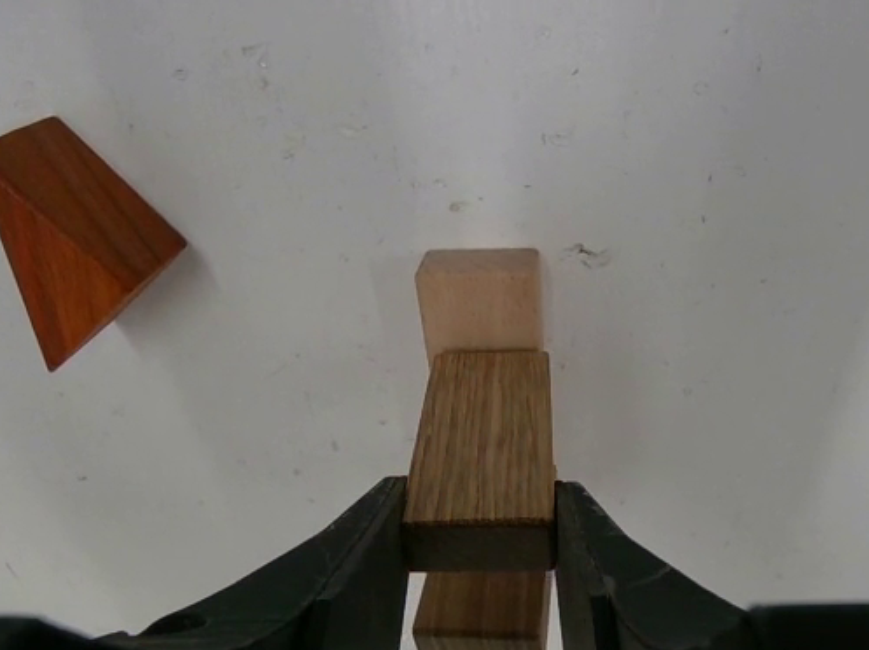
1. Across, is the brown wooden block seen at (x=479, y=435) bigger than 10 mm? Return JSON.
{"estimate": true}
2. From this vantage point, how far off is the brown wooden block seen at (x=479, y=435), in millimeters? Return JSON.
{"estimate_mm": 148}
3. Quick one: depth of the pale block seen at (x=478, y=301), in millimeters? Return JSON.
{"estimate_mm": 169}
